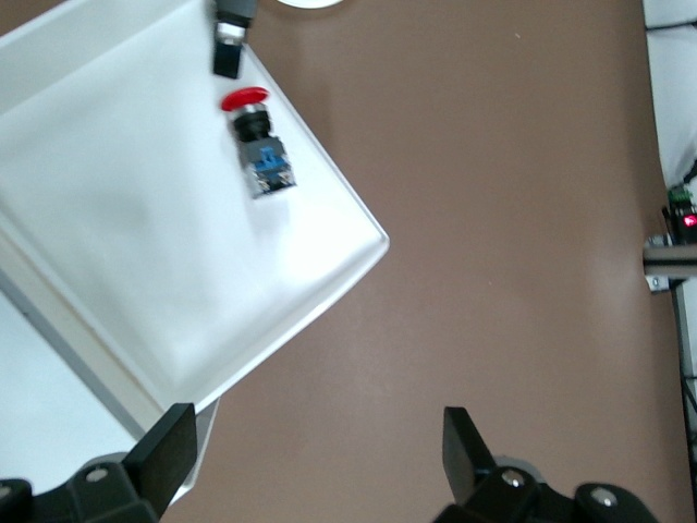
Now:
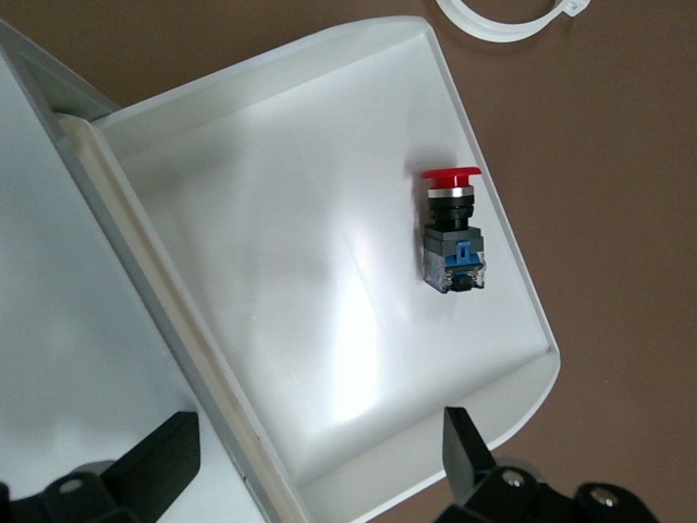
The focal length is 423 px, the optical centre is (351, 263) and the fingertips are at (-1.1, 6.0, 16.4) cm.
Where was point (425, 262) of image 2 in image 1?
[250, 179]
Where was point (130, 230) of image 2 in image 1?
out of view
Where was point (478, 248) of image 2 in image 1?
[280, 152]
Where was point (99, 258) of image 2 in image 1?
out of view
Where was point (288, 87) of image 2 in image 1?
[87, 59]
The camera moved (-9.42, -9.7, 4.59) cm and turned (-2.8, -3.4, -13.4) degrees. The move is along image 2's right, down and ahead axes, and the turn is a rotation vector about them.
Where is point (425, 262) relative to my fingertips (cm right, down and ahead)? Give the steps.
Same point in image 1: (250, 179)
Lens distortion: small
Corrected for the turn = (250, 179) rotated by (2.8, 3.4, 13.4) degrees = (299, 140)
Shift in x = 299 - 425 = -126 px
Pixels from centre = 299 - 351 = -52 px
Depth = (focal length · move right - pixels from centre · move ahead) / shift = (423 · (-9.42) - (-52) · 4.59) / (-126) = (-3984.66 - (-238.68)) / (-126) = -3745.98 / (-126) = 29.7 cm
Right of the camera = (x - centre x) · depth / focal length = (425 - 351) · 29.7 / 423 = 5.2 cm
Down from the camera = (y - centre y) · depth / focal length = (262 - 263) · 29.7 / 423 = -0.1 cm
From the fingertips = (right, down, depth) - fingertips = (5.2, -0.1, 29.7) - (-1.1, 6.0, 16.4) = (6.3, -6.1, 13.3) cm
If I closed now, would that point be between the fingertips? no
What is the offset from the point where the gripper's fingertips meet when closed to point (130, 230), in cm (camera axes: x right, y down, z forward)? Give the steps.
Same point in image 1: out of view, so can't triangulate
Depth by eye ≈ 16.5 cm
Right of the camera = (x - centre x) · depth / focal length = (130 - 351) · 16.5 / 423 = -8.6 cm
Down from the camera = (y - centre y) · depth / focal length = (230 - 263) · 16.5 / 423 = -1.3 cm
From the fingertips = (right, down, depth) - fingertips = (-8.6, -1.3, 16.5) - (-1.1, 6.0, 16.4) = (-7.5, -7.3, 0.1) cm
If I closed now, would that point be between the fingertips? no
